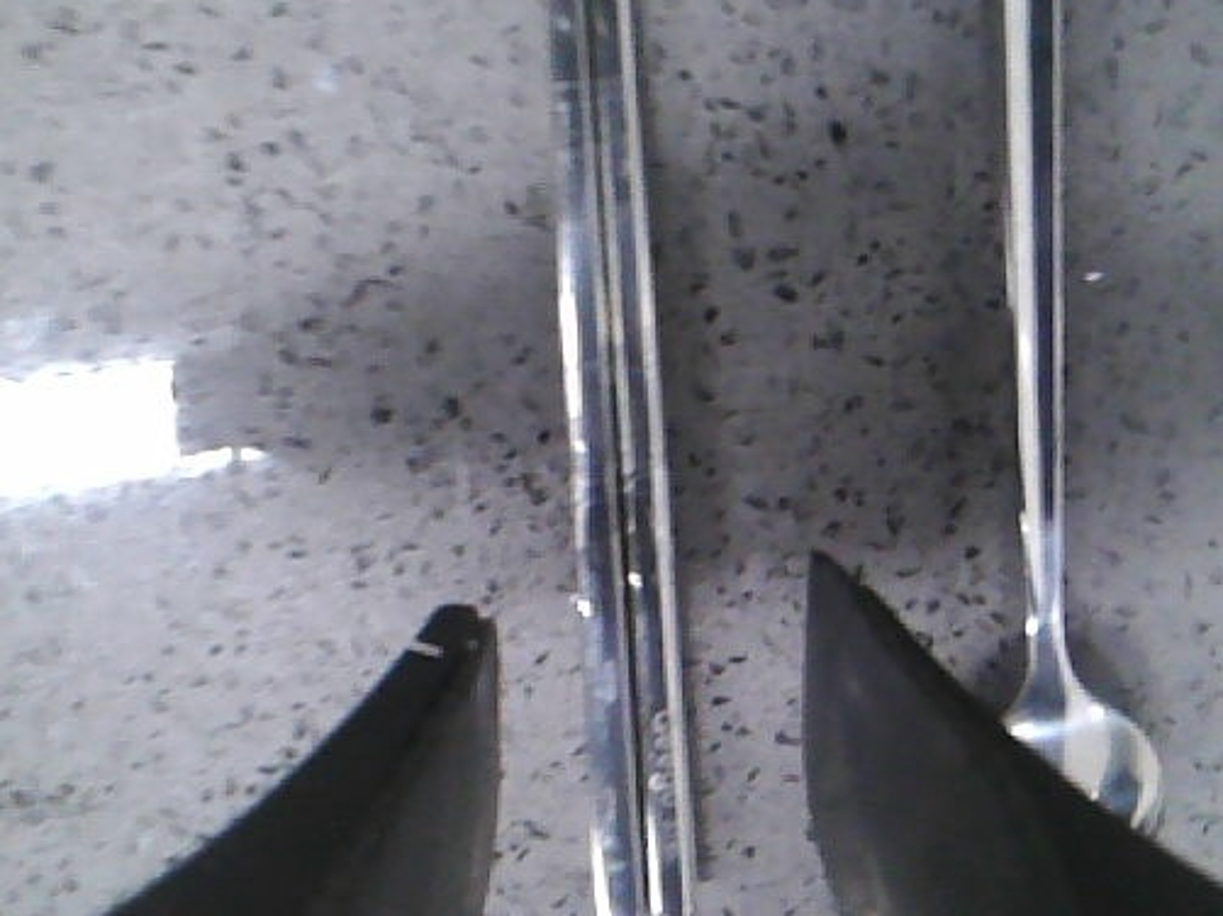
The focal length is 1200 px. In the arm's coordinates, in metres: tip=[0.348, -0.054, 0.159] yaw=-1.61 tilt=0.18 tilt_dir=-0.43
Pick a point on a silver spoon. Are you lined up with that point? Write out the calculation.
Silver spoon: pixel (1039, 342)
Where the gripper would land: (639, 542)
Offset right in the picture ≈ 0.052 m
Offset up in the picture ≈ 0.025 m
Picture right, in the arm's axes = (cos(yaw), sin(yaw)) = (cos(-1.61), sin(-1.61)) = (-0.039, -0.999)
Picture up, in the arm's axes = (-sin(yaw), cos(yaw)) = (0.999, -0.039)
Move = offset right × picture right + offset up × picture up = 0.052 × (-0.039, -0.999) + 0.025 × (0.999, -0.039) = (0.023, -0.053) m
New position = tip + move = (0.348, -0.054) + (0.023, -0.053) = (0.371, -0.107) m
Length of the move = √(0.023² + (-0.053)²) = 0.058 m
Lined up (within 0.02 m)? 0.058 ≥ 0.02, so no
